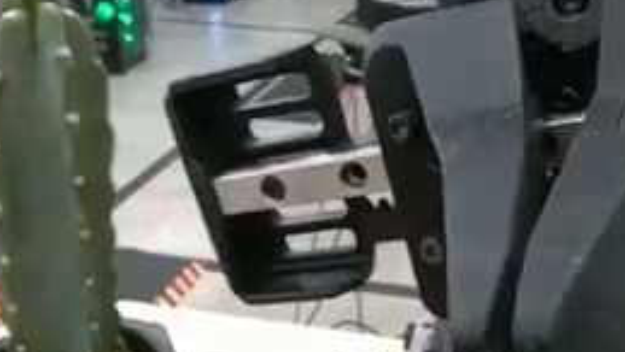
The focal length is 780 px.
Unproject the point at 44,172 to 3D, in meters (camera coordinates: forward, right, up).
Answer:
(0.391, -0.127, 0.001)

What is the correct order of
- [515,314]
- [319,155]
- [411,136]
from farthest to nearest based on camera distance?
[319,155]
[411,136]
[515,314]

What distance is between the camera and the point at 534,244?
9.5 centimetres

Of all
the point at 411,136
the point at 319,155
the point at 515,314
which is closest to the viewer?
the point at 515,314

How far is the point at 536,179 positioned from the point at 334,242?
9.3cm

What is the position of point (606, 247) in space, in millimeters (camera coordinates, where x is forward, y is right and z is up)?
(92, 36, -9)

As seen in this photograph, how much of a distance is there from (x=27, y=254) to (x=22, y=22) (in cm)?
11.6

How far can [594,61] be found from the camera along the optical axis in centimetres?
14.5

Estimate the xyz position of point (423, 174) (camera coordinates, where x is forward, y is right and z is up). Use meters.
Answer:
(0.155, 0.022, 0.000)

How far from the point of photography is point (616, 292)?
0.303 ft

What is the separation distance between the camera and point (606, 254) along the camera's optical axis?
9.2 cm

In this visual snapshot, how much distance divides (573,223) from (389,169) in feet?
0.22

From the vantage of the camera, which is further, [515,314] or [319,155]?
[319,155]

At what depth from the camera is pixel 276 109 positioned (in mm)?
189

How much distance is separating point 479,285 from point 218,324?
2.257ft

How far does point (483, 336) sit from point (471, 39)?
6.4 cm

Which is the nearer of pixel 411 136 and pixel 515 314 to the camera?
pixel 515 314

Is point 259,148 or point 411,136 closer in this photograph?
point 411,136

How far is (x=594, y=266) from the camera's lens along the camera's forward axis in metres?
0.09

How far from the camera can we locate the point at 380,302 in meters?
2.54

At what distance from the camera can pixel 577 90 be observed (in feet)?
0.49

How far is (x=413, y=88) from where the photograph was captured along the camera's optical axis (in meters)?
0.15

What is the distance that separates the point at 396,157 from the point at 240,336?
2.009 ft
